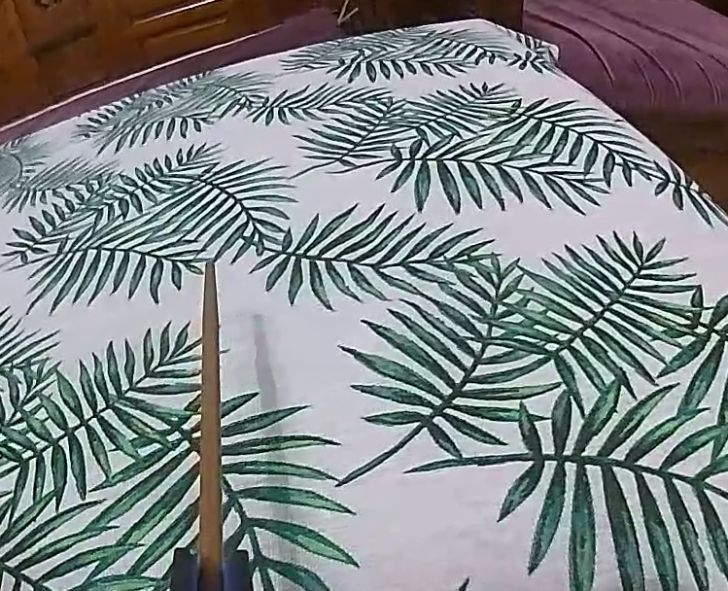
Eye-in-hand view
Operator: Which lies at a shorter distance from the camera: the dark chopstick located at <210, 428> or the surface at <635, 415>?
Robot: dark chopstick located at <210, 428>
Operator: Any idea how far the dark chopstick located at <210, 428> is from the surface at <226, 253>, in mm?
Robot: 158
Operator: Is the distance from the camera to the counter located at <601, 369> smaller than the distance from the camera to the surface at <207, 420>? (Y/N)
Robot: N
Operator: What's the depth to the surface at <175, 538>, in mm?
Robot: 172
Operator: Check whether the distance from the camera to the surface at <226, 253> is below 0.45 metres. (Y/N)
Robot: Y
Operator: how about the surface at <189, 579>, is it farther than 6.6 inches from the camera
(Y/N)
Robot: N
